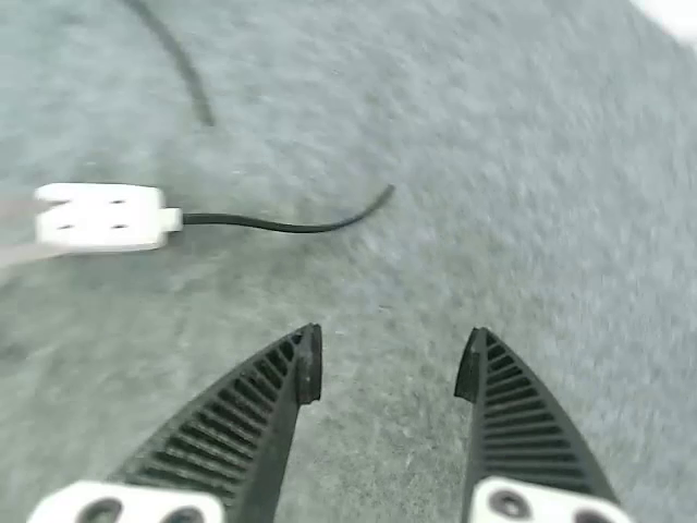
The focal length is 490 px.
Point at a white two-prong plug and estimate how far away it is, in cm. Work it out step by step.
Location: (90, 217)
Edges: (108, 184), (108, 252)
Apparent size = 252 - 184 = 68 px
True size ≈ 3.2 cm
Distance from the camera = focal length · true size / apparent size = 490 · 3.2 / 68 = 23.1 cm
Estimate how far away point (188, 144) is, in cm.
26.2
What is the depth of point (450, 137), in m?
0.315
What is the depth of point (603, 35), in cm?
37.2
